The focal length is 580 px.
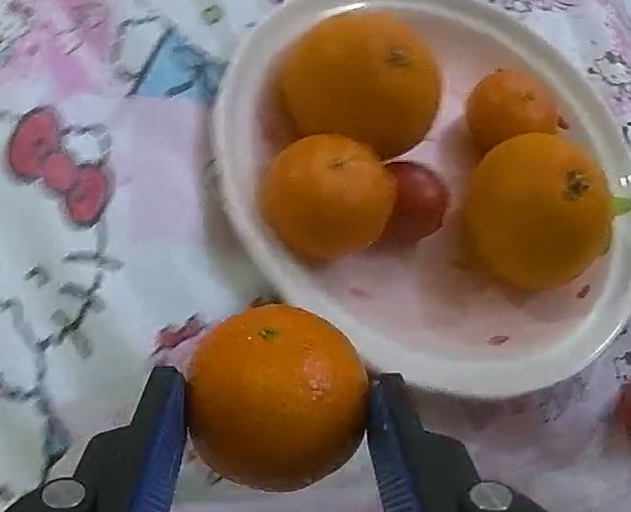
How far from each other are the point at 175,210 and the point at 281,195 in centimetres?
3.8

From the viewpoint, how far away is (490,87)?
0.242m

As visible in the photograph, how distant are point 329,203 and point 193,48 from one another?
97 millimetres

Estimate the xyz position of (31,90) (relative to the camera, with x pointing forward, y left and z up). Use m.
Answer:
(0.188, 0.105, 0.061)

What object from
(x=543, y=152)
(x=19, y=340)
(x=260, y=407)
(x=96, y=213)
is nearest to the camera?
(x=260, y=407)

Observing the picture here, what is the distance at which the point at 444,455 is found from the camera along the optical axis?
9.0 centimetres

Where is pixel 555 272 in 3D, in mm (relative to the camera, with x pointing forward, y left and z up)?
(209, -93, -7)

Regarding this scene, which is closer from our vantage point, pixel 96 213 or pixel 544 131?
pixel 96 213

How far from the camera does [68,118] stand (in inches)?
7.55

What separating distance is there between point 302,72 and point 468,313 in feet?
0.376

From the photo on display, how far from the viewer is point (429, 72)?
20.9 cm

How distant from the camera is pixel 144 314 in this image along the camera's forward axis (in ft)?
0.593

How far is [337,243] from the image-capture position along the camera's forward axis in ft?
0.642

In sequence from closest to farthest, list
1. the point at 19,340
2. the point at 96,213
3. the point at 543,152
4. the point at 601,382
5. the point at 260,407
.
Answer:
1. the point at 260,407
2. the point at 19,340
3. the point at 96,213
4. the point at 543,152
5. the point at 601,382

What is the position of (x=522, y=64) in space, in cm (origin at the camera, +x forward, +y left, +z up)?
(27.1, -10.8, 9.7)

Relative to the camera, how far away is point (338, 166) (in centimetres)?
19.2

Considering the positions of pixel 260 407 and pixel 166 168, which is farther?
pixel 166 168

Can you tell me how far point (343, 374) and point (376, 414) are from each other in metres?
0.013

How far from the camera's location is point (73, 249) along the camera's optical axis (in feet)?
0.583

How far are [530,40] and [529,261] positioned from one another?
0.433 ft

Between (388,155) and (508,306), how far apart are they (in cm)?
7.9

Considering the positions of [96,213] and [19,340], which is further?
[96,213]

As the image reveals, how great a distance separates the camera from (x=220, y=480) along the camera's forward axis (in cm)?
17.5
